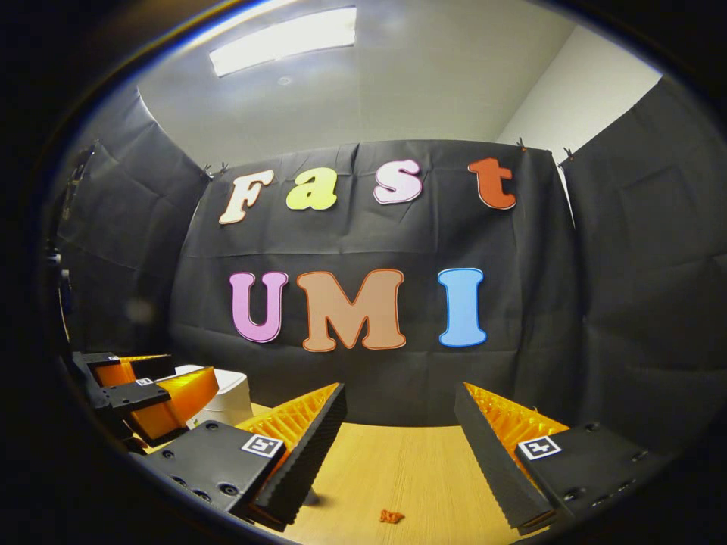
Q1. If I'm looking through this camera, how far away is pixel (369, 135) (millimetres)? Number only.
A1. 1946

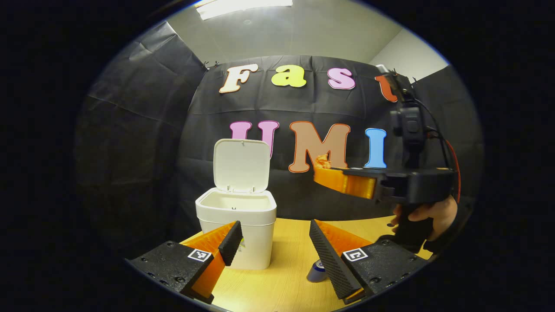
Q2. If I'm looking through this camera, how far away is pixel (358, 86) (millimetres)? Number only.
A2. 645

